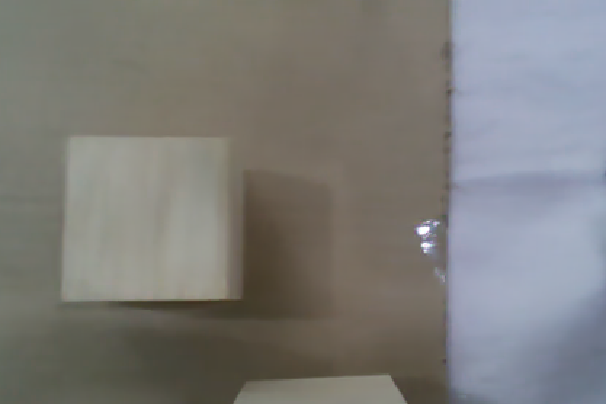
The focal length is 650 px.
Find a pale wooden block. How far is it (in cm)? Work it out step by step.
Pixel: (154, 188)
Opposite edges: (151, 138), (151, 300)
Apparent size = 300 - 138 = 162 px
True size ~ 6.0 cm
Depth = focal length * true size / apparent size = 650 * 6.0 / 162 = 24.1 cm
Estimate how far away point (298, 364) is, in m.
0.30
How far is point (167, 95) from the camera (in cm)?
30.7
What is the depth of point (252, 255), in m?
0.30
